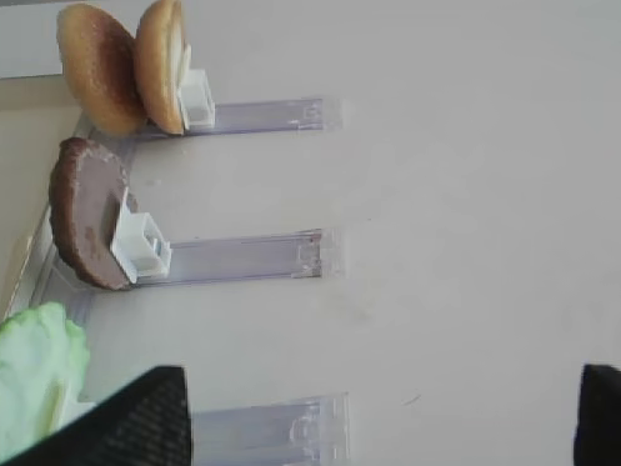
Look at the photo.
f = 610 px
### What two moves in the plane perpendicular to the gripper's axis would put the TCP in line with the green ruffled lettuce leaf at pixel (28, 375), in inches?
left: 6.1 in; down: 2.8 in

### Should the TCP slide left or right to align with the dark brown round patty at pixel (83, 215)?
left

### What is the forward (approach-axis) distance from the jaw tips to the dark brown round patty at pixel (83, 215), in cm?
around 22.2 cm

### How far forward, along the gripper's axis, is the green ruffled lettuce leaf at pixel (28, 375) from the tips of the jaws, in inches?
around 5.2 in

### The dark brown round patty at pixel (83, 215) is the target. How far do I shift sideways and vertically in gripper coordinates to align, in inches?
left: 6.4 in; down: 0.9 in

